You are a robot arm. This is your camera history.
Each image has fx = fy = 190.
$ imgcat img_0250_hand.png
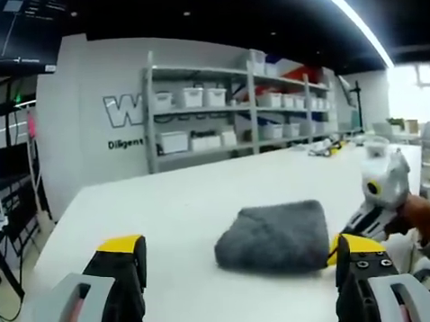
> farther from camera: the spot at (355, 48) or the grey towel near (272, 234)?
spot at (355, 48)
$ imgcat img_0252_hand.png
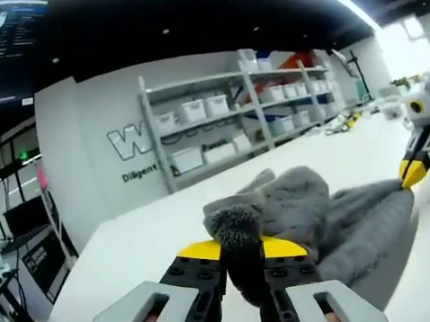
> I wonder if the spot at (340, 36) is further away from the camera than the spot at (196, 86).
yes
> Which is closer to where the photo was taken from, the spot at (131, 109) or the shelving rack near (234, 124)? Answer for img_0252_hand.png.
spot at (131, 109)
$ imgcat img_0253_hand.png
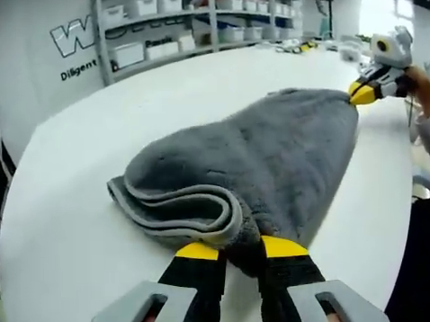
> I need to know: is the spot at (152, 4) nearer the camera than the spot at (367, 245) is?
no
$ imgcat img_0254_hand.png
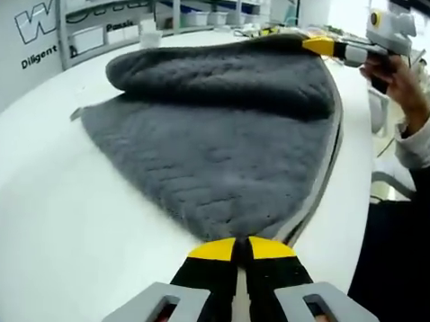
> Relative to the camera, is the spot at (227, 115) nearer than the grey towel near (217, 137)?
no
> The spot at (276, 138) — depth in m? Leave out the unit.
0.19
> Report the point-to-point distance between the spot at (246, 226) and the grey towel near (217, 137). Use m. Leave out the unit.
0.10
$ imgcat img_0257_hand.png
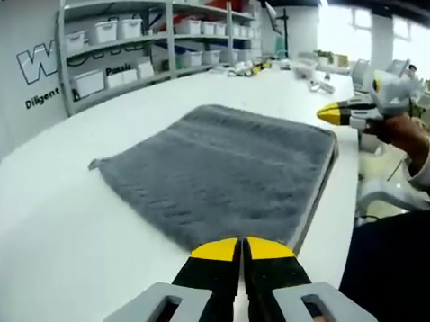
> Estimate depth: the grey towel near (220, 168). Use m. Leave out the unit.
0.28
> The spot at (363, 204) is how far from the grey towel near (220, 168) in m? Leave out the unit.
0.37
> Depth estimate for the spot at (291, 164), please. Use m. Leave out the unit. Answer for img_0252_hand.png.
0.75
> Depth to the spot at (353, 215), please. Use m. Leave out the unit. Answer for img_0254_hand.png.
0.13
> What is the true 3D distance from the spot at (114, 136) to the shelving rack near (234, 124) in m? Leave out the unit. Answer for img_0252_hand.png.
2.02
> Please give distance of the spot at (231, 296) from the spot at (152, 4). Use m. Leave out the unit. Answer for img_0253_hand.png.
2.45
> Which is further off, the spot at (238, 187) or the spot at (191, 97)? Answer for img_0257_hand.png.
spot at (191, 97)
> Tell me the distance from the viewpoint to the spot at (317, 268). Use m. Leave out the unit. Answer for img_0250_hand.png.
0.23
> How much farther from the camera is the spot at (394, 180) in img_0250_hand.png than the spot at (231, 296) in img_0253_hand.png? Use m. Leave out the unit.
0.07
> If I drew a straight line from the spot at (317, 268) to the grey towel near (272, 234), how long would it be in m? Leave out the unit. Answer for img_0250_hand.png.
0.10
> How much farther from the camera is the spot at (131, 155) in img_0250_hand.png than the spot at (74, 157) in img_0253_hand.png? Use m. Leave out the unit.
2.31
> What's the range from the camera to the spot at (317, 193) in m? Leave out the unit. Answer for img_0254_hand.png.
0.14
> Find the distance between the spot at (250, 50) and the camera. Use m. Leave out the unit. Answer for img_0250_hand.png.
2.80
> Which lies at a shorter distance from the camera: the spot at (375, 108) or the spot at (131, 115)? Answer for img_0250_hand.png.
spot at (131, 115)
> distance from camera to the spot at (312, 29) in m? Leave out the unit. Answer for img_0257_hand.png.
4.02
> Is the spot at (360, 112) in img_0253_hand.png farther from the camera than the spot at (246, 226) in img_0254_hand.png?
yes
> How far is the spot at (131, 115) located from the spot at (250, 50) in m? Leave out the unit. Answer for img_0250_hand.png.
2.19
